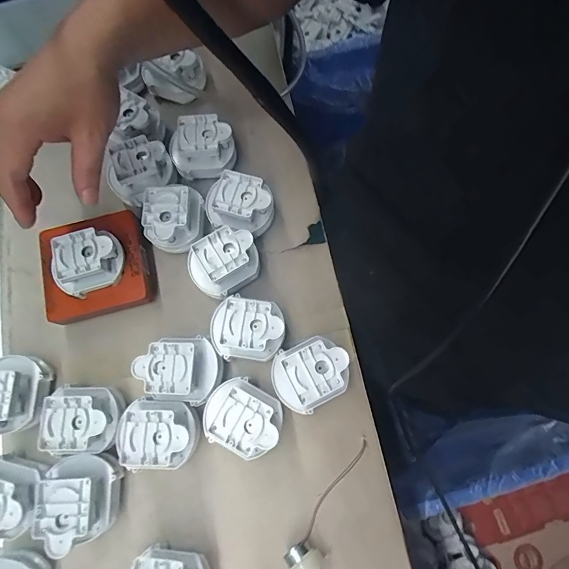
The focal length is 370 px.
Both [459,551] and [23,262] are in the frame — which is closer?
[23,262]

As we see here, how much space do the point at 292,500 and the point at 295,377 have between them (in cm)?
11.9

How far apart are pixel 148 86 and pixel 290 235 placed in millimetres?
241

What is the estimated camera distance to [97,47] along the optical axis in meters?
0.27

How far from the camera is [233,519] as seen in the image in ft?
1.11

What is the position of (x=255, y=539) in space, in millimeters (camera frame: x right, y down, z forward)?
(-26, 230, 334)

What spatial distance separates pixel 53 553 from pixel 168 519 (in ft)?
0.29

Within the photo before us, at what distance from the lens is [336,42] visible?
2.727ft

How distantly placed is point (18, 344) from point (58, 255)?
4.56 inches

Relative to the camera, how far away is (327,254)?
1.306ft

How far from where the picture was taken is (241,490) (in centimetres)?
34.4

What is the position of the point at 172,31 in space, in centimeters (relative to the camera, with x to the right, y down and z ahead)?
(-9.0, -20.2, 29.5)

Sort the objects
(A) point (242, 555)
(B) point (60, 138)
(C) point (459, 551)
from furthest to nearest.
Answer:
(C) point (459, 551) → (A) point (242, 555) → (B) point (60, 138)

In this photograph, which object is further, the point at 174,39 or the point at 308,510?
the point at 308,510

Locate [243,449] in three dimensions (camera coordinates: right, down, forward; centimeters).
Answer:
(-3.4, 13.9, 31.1)

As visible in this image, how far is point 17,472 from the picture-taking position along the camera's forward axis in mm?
328

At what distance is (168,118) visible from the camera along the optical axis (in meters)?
0.48

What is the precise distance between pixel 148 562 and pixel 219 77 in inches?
18.72

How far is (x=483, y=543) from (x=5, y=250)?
938 millimetres

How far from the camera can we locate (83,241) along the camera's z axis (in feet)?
1.15

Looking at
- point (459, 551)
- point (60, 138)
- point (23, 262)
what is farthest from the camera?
point (459, 551)

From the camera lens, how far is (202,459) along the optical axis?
1.144 feet

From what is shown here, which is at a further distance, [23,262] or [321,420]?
[23,262]
